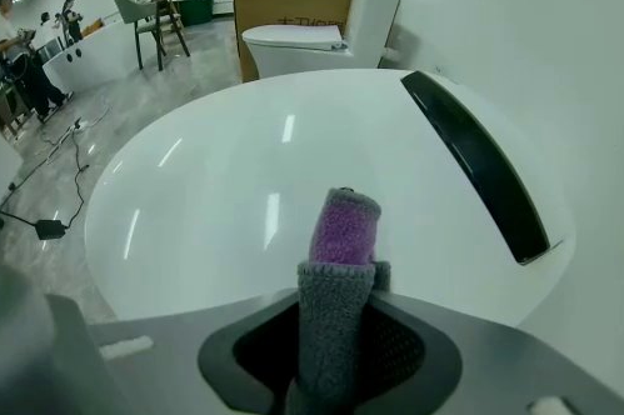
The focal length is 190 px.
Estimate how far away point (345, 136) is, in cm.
19.7
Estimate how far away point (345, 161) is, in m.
0.179
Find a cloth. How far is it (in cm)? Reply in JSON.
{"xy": [347, 226], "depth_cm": 9.1}
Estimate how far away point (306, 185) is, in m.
0.162
